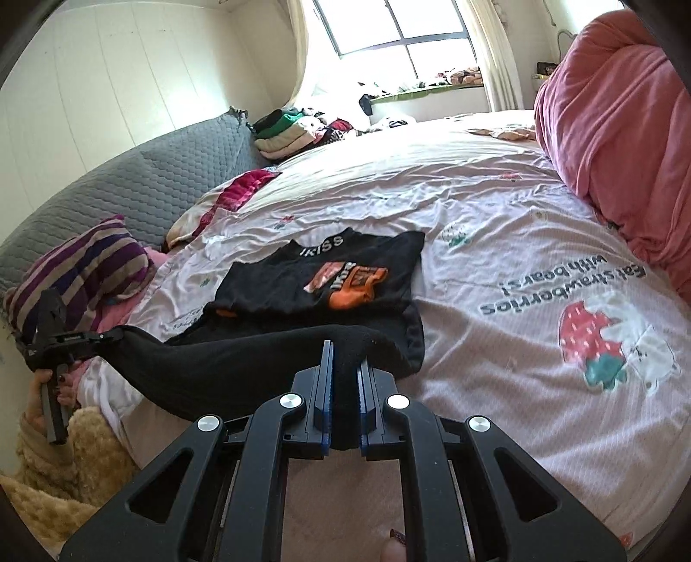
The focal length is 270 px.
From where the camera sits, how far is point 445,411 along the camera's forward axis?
0.186m

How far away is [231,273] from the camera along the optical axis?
0.527m

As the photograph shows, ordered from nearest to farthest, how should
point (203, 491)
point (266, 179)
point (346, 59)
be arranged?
1. point (203, 491)
2. point (266, 179)
3. point (346, 59)

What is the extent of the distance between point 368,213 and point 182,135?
1508 millimetres

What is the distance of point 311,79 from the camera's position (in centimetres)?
200.6

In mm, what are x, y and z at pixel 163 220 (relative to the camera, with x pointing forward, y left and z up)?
(1087, 904, 320)

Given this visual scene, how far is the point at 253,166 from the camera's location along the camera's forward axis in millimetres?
1779

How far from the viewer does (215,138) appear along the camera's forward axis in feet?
4.837

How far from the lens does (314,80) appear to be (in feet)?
6.681

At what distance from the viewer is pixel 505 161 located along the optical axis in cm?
54.2

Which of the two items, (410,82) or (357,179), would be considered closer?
(357,179)

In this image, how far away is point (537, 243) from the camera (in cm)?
30.0

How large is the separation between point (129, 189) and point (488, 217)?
1.419 meters

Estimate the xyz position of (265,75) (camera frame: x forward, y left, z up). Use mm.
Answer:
(2216, 881, 2352)

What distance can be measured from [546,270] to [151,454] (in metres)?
0.584

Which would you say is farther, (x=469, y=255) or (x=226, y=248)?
(x=226, y=248)

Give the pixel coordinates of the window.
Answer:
(401,30)

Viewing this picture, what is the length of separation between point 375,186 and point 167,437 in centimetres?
71.2
